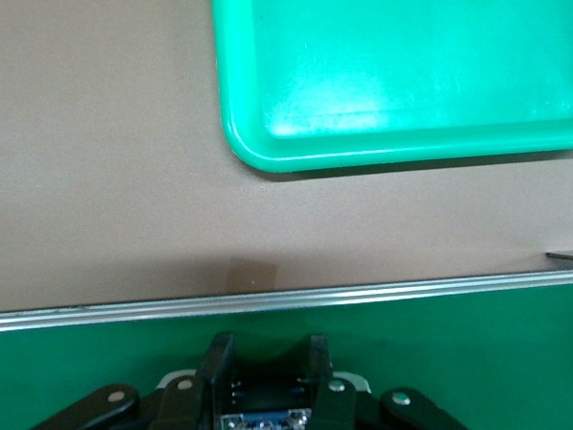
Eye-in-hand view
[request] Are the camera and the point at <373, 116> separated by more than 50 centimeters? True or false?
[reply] False.
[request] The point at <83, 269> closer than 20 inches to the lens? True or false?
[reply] True.
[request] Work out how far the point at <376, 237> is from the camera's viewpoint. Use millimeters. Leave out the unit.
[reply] 229
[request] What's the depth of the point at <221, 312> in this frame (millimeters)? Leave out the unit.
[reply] 158
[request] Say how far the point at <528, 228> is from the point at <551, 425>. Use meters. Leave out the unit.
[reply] 0.116
